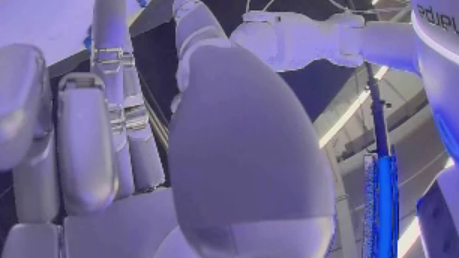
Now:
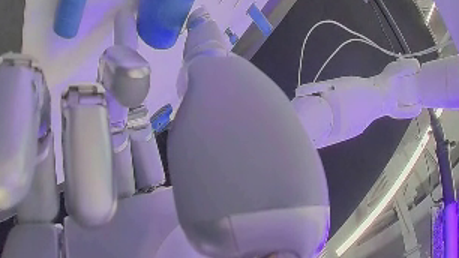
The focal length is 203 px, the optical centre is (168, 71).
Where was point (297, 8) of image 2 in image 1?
out of view
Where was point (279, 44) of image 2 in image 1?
out of view
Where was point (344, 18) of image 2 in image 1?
out of view
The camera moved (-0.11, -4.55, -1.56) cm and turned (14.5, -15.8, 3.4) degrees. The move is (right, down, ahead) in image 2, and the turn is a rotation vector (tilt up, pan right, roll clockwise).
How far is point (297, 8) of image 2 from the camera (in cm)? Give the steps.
In image 1: out of view, so can't triangulate
Depth by eye ≈ 68.4 cm
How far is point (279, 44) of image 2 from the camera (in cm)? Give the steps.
In image 1: out of view, so can't triangulate
Depth by eye ≈ 74.0 cm
